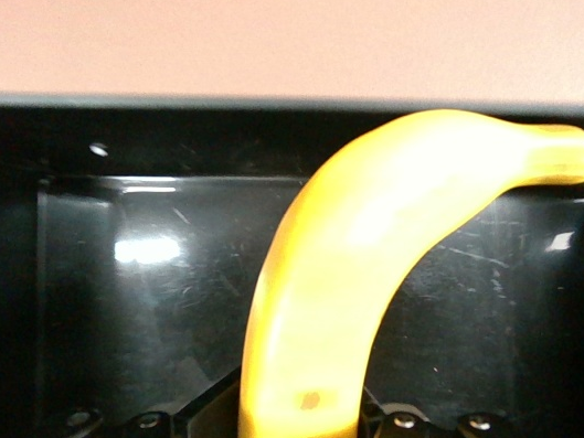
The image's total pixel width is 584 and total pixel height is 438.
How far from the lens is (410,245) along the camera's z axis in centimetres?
10.7

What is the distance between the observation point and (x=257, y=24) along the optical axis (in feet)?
0.777

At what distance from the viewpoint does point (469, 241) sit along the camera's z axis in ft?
0.730

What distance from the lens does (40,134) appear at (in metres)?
0.163

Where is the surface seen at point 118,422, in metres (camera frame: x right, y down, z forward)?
(-0.091, 0.107, 0.225)

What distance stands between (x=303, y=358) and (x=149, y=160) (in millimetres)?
132

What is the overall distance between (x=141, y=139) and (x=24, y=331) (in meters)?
0.119

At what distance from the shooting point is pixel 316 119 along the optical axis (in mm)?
148

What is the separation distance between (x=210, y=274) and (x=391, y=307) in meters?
0.097

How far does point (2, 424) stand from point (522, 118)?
0.258 metres

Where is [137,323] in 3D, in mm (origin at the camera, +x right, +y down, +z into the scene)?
(-81, 55, 228)

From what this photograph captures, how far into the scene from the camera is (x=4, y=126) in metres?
0.155

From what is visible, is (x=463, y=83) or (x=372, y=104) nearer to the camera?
(x=372, y=104)

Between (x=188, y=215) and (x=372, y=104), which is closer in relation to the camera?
(x=372, y=104)

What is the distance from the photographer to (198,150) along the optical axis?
0.186 m

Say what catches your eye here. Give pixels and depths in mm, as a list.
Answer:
- banana (339, 276): 105 mm
- bin floor (128, 298): 228 mm

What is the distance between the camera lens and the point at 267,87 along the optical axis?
0.770 ft
